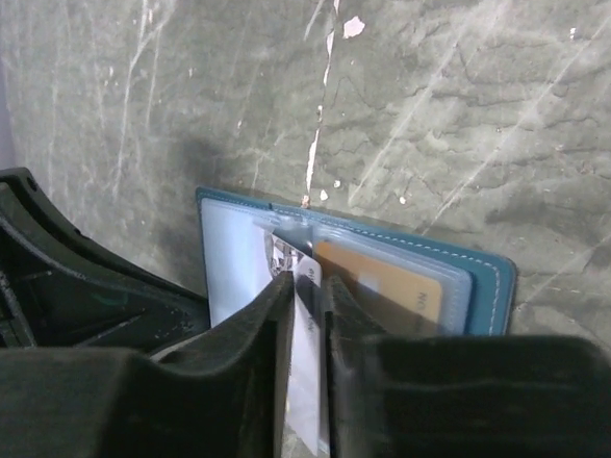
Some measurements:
Of the two, pixel 556,275 and pixel 203,112, the farther is pixel 203,112.
From the lens, pixel 122,67 is about 26.5 centimeters away.
Comparing pixel 409,118 with pixel 9,52, the object at greater depth is pixel 9,52.
In the real scene, pixel 9,52 and pixel 386,225 are separated by 49.8 centimeters, point to point.
Of pixel 386,225 and pixel 494,132, nearest the camera position is pixel 494,132.
distance from pixel 122,67 to pixel 494,132 is roughly 24.1 centimeters
